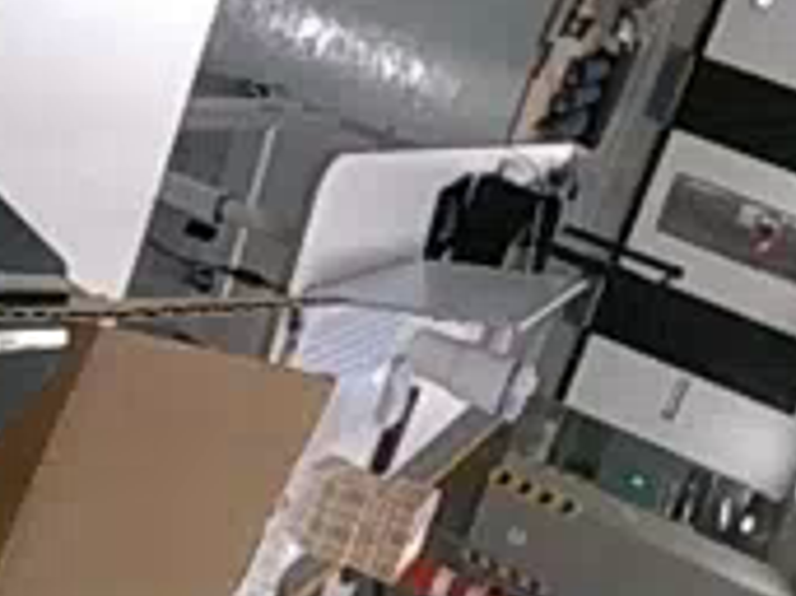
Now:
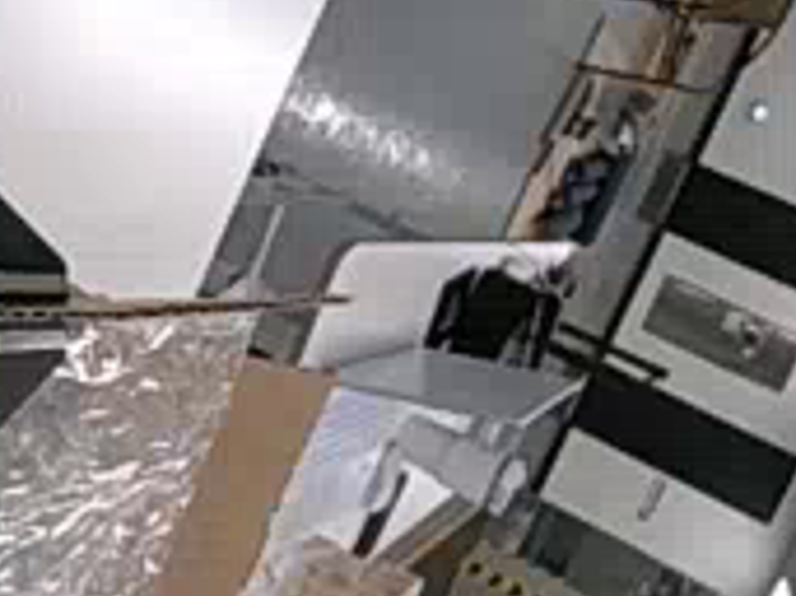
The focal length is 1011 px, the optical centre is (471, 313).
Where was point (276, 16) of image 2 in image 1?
out of view
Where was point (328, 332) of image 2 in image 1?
[320, 248]
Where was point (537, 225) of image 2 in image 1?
[540, 131]
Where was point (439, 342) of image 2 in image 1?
[440, 252]
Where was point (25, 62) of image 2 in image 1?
out of view
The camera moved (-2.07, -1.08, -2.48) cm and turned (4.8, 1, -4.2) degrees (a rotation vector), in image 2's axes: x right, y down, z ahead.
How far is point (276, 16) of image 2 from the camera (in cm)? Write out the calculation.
Same point in image 1: out of view, so can't triangulate
Depth ≈ 51.3 cm
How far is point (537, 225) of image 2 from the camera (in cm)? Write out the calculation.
Same point in image 1: (540, 131)
Lens distortion: small
Without the rotation = (540, 131) rotated by (-4.8, -1, 4.2) degrees = (532, 222)
Disparity in x = 532 - 537 = -5 px, too small to triangulate
Depth ≈ 510.8 cm
